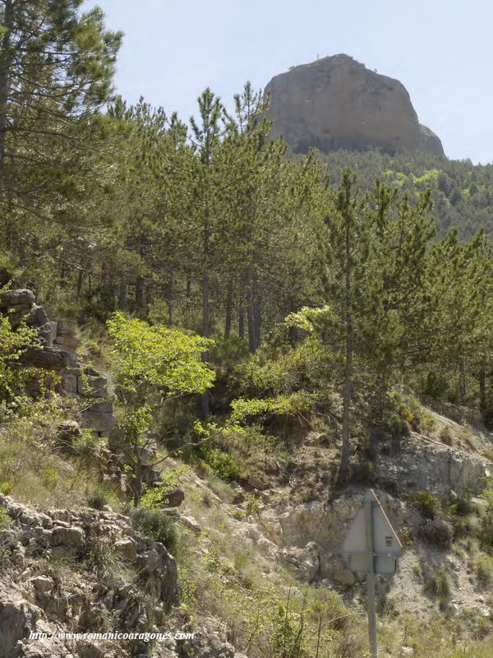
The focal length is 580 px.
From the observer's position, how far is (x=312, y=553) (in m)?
14.0

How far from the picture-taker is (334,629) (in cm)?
941

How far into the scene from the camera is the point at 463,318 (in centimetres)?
1936

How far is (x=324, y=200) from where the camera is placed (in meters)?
23.7

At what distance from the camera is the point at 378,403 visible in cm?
1873

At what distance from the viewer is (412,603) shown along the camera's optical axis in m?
13.3

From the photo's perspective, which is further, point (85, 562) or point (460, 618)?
point (460, 618)

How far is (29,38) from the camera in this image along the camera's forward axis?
39.9ft

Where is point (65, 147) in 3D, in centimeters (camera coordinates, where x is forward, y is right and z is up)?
(1318, -415, 415)

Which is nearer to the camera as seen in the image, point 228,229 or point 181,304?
point 228,229

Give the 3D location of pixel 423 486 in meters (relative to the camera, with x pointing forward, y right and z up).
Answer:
(16.28, 5.01, -4.45)

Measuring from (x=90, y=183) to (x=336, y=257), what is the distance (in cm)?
728

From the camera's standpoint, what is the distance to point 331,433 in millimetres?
17766

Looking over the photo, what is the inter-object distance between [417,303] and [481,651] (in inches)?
397

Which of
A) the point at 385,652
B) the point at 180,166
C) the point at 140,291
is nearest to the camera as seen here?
the point at 385,652

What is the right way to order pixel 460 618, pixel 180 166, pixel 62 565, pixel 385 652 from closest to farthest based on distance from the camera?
1. pixel 62 565
2. pixel 385 652
3. pixel 460 618
4. pixel 180 166

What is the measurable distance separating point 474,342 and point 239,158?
10354 mm

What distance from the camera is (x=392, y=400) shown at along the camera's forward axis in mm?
18969

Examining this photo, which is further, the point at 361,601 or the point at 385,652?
the point at 361,601

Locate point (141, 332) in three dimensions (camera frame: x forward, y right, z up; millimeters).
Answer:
(8875, -1616, -57)

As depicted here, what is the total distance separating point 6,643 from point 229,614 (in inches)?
143

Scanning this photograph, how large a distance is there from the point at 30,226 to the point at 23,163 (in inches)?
84.4

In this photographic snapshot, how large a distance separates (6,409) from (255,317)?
1759 centimetres
